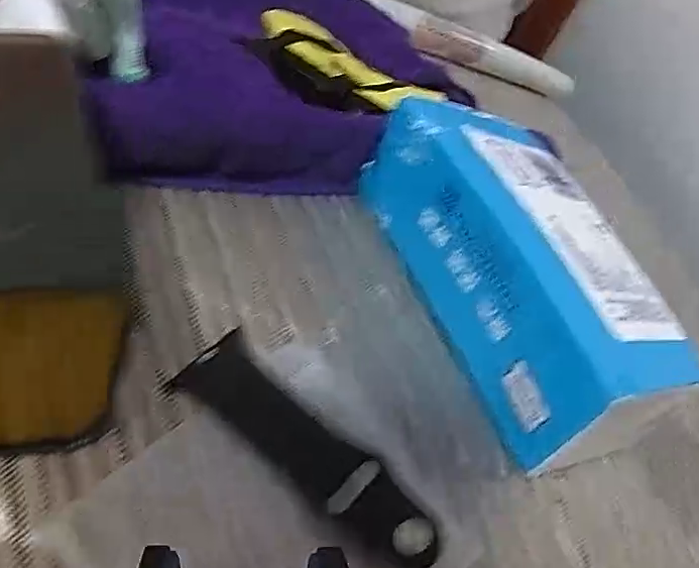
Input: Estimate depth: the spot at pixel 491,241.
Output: The spot at pixel 491,241 sits about 22.5cm away.
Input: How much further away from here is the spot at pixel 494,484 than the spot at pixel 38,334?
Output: It's 10.0cm farther away.
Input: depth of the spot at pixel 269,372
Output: I'd say 19.7cm.
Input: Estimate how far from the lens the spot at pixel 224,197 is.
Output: Around 25.3cm.
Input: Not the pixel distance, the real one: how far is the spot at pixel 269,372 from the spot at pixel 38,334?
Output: Around 9.4cm, point to point.
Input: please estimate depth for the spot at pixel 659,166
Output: Roughly 66.1cm from the viewpoint.
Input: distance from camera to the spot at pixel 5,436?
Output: Close to 13.2cm.
